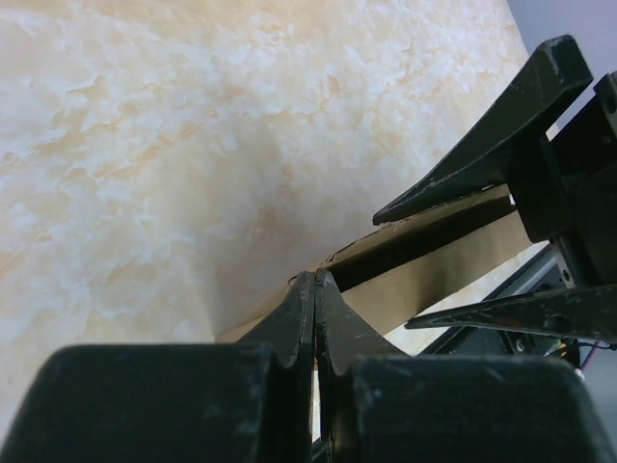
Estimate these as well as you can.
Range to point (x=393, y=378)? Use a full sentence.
In camera coordinates, point (x=393, y=378) has a depth of 3.2 cm.
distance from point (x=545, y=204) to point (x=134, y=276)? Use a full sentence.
A straight line from point (x=545, y=204) to point (x=134, y=276) would be 24.7 cm long.
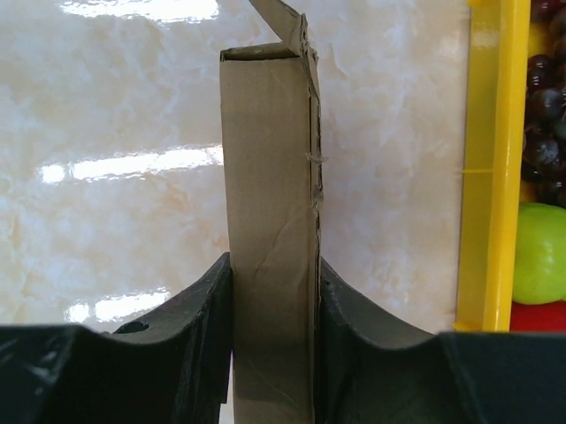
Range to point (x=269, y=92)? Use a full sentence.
In camera coordinates, point (x=269, y=92) has a depth of 11.1 cm.
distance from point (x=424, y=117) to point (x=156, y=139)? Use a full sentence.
A straight line from point (x=424, y=117) to point (x=156, y=139) would be 20.5 cm long.
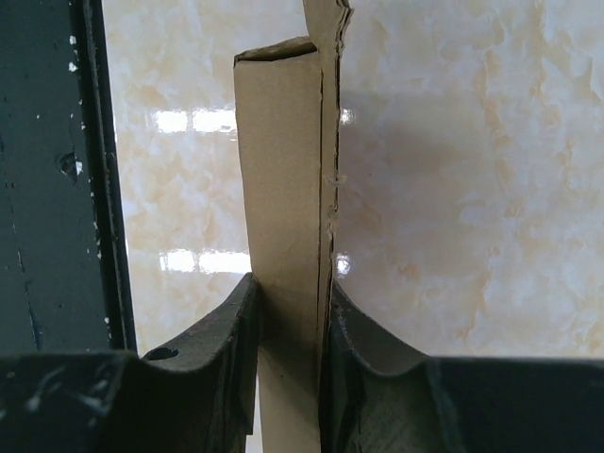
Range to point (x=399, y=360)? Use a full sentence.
In camera coordinates, point (x=399, y=360) has a depth of 6.9 cm.
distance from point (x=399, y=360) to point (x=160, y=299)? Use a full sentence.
A straight line from point (x=399, y=360) to point (x=160, y=299) would be 25.1 cm long.
